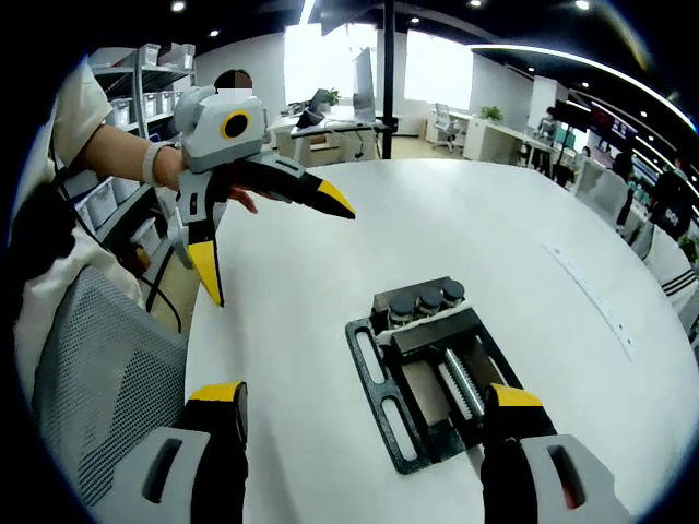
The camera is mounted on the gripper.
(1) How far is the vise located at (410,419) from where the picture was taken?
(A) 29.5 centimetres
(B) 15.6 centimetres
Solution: B
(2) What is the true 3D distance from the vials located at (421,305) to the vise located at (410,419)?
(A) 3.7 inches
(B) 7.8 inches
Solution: A
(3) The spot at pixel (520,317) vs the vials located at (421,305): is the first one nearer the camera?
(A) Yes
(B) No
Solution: B
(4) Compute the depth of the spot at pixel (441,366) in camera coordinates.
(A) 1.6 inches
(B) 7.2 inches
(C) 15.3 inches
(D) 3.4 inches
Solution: B
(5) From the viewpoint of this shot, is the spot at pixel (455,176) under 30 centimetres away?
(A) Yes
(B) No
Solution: B
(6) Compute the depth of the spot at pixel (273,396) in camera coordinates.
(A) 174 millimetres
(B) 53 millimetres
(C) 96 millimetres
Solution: A
